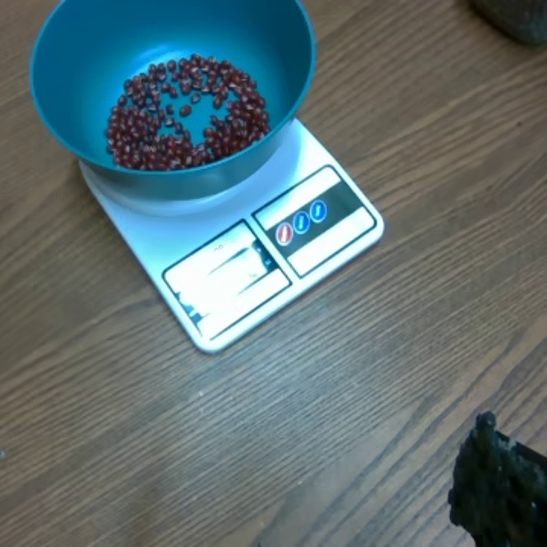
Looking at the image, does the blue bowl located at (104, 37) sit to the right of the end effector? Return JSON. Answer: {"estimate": false}
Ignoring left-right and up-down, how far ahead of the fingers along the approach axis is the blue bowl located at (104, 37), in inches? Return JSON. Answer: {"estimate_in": 11.8}
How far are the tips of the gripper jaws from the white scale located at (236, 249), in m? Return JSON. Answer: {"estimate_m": 0.238}
